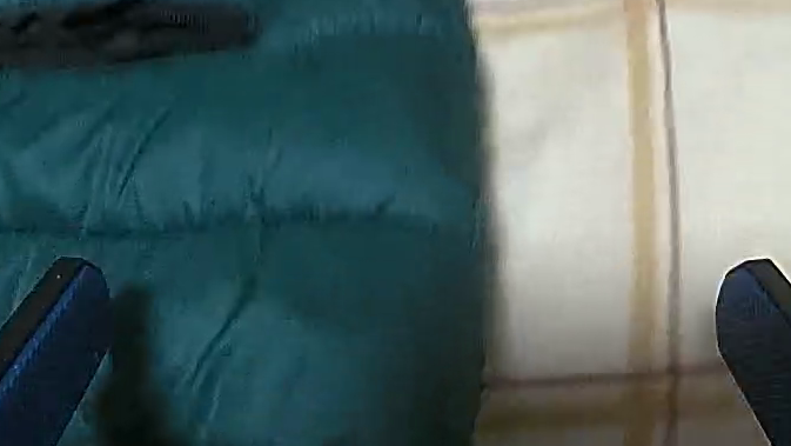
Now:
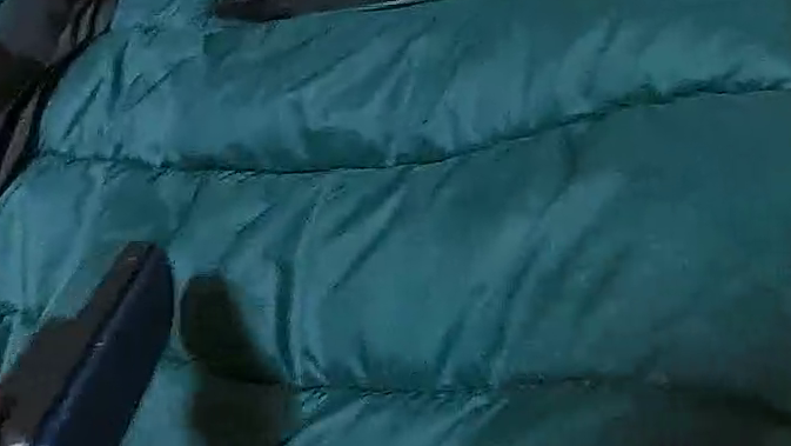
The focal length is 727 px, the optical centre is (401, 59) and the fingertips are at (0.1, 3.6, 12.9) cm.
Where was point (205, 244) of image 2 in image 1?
out of view
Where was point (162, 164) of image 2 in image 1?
out of view
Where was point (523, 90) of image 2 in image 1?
[200, 181]
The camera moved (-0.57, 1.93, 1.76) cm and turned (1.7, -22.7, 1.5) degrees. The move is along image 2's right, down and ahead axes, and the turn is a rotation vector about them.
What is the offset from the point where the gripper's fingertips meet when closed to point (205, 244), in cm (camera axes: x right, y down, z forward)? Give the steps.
Match in image 1: out of view, so can't triangulate
Depth by eye ≈ 13.8 cm
Right of the camera ≈ -3.9 cm
Down from the camera ≈ 3.7 cm
From the fingertips = (right, down, depth) − fingertips = (-3.9, 3.7, 13.8) − (0.1, 3.6, 12.9) = (-4.0, 0.1, 0.9) cm
If I closed now, would that point be between the fingertips? maybe
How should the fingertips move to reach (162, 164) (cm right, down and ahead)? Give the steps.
Match in image 1: out of view, so can't triangulate
Depth by eye ≈ 17.0 cm
Right of the camera ≈ -5.8 cm
Down from the camera ≈ 2.5 cm
From the fingertips = (right, down, depth) − fingertips = (-5.8, 2.5, 17.0) − (0.1, 3.6, 12.9) = (-5.9, -1.1, 4.1) cm
If I closed now, would that point be between the fingertips? no
